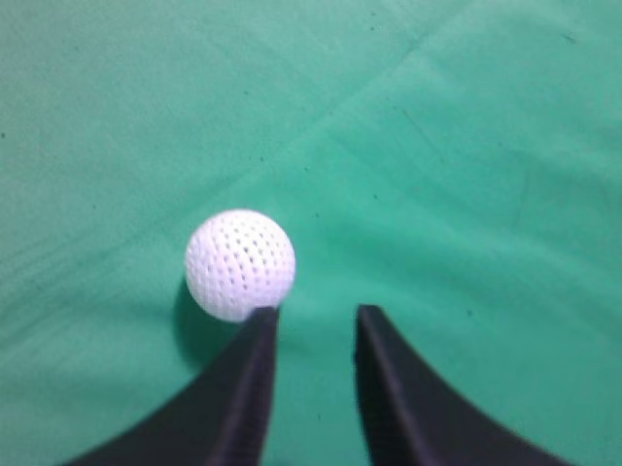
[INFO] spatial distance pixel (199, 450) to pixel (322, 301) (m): 0.15
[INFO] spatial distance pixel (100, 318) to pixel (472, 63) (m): 0.20
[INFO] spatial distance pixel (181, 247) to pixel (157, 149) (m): 0.04
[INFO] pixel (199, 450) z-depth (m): 0.06
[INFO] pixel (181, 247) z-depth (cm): 20
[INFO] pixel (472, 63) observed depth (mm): 221
